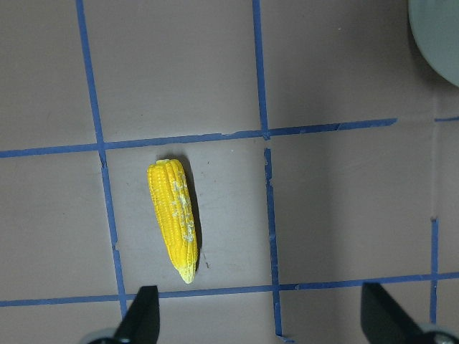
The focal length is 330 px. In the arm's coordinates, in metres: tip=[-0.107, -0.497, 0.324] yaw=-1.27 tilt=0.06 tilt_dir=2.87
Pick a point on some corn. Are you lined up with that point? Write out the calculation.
Corn: pixel (166, 177)
Spot straight below the gripper: (246, 178)
Offset right in the image ≈ -0.107 m
Offset up in the image ≈ 0.010 m
Image right, in the arm's axes = (cos(yaw), sin(yaw)) = (cos(-1.27), sin(-1.27)) = (0.296, -0.955)
Image up, in the arm's axes = (-sin(yaw), cos(yaw)) = (0.955, 0.296)
Move = offset right × image right + offset up × image up = -0.107 × (0.296, -0.955) + 0.010 × (0.955, 0.296) = (-0.022, 0.105) m
Target = tip + move = (-0.107, -0.497) + (-0.022, 0.105) = (-0.129, -0.392) m
Length of the move = √((-0.022)² + 0.105²) = 0.107 m
Lined up (within 0.02 m)? 0.107 ≥ 0.02, so no
